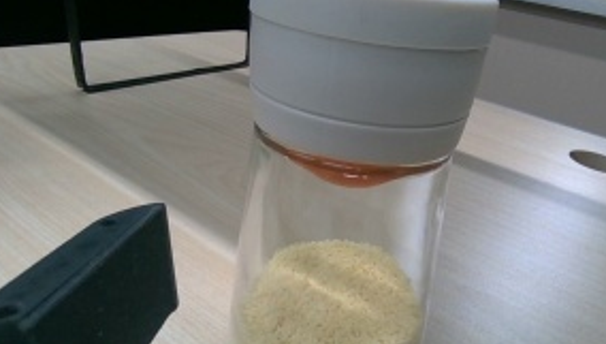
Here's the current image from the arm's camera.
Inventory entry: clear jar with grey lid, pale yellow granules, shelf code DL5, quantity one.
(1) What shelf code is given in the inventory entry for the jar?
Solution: The shelf code given is DL5.
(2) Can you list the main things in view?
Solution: In view are a lidded clear container of yellowish granules, a light wood-look tabletop, a thin black frame at the back and a dark gripper part at the lower left.
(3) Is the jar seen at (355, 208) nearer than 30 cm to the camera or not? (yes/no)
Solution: yes
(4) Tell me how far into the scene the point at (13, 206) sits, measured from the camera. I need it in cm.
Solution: 27.1
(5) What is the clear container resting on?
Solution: It is resting on a table with a light wood-look surface.
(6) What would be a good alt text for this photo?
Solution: A clear container with a grey lid, partly filled with pale yellow granules, stands on a light wood-look table.
